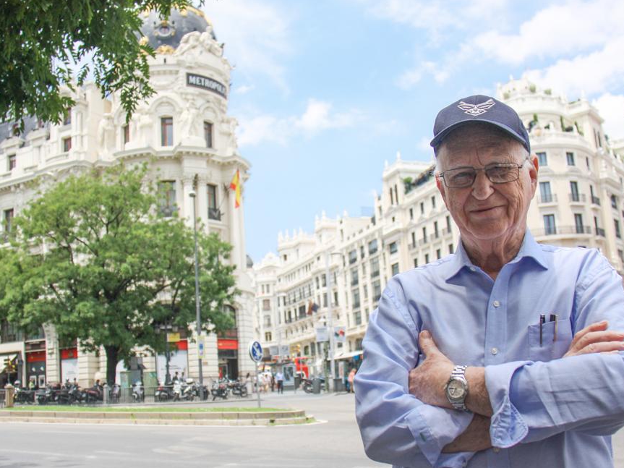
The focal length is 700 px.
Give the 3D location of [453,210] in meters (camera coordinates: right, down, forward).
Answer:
(0.43, -0.07, 2.13)

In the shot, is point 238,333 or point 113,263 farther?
point 238,333

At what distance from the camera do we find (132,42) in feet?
24.1

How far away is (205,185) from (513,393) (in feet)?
141

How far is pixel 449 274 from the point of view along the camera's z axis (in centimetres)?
203

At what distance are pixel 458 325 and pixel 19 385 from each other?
4542cm

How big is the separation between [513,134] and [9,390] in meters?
27.6

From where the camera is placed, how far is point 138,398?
1240 inches

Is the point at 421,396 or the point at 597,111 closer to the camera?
the point at 421,396

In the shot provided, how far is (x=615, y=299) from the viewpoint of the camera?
1.92 metres

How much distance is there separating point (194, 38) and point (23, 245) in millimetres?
19726

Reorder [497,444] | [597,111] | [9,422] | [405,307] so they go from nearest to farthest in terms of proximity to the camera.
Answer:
[497,444] < [405,307] < [9,422] < [597,111]

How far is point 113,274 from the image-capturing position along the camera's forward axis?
1213 inches

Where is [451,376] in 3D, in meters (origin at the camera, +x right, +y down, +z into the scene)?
(0.36, 0.37, 1.81)

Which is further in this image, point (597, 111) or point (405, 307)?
point (597, 111)

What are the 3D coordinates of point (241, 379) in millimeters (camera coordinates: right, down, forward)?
(-4268, 8758, 42069)

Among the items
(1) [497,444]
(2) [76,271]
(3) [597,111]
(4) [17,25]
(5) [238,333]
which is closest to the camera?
(1) [497,444]

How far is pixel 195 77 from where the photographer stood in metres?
45.5

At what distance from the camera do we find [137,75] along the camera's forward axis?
832cm

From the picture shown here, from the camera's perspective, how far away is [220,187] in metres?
45.4

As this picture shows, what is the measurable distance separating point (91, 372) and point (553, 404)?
44.9 m

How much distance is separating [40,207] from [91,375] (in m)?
15.9

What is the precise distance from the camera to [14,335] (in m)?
46.9
